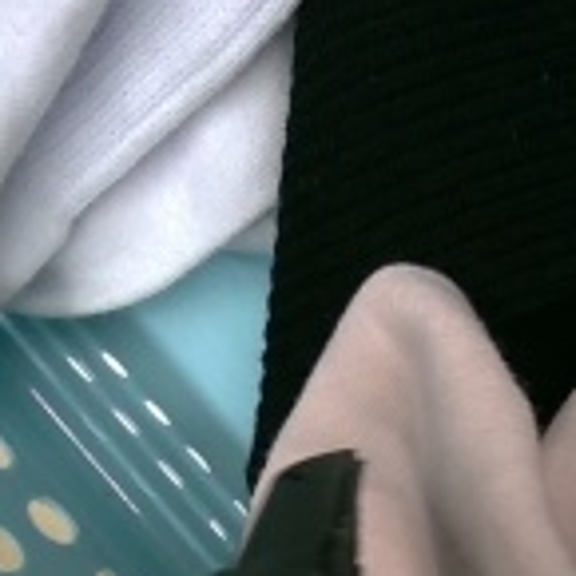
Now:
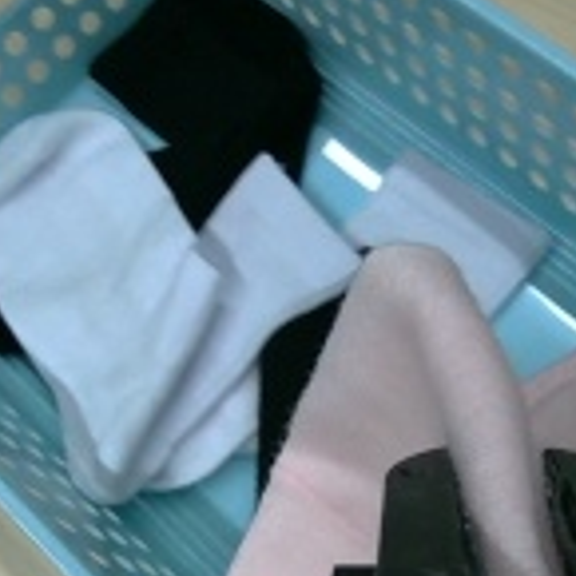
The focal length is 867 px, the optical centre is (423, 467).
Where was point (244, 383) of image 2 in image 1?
[250, 82]
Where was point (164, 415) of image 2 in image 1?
[49, 140]
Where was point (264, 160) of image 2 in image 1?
out of view
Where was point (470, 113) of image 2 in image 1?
out of view
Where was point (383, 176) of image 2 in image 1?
out of view
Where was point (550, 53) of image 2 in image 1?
out of view
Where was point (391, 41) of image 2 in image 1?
out of view
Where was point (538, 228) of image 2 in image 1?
out of view
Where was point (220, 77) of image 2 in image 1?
out of view
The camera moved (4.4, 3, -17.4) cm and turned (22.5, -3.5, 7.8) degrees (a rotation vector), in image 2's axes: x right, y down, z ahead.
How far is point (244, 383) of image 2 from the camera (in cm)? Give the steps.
Match in image 1: (250, 82)
Lens distortion: small
Corrected for the turn = (250, 82) rotated by (-22.5, 3.5, -7.8) degrees = (293, 467)
Parallax in y = 467 − 383 = 84 px
Pixels from centre = 467 − 467 = 0 px
Depth = (focal length × move down − pixels from centre × move ahead) / parallax = (867 × 3 − 0 × (-17.4)) / 84 = (2601 − 0) / 84 = 2601 / 84 = 31.0 cm
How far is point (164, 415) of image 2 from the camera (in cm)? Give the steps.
Match in image 1: (49, 140)
Lens distortion: small
Corrected for the turn = (49, 140) rotated by (-22.5, 3.5, -7.8) degrees = (113, 543)
Parallax in y = 543 − 415 = 128 px
Pixels from centre = 543 − 467 = 76 px
Depth = (focal length × move down − pixels from centre × move ahead) / parallax = (867 × 3 − 76 × (-17.4)) / 128 = (2601 − (-1322.4)) / 128 = 3923.4 / 128 = 30.7 cm
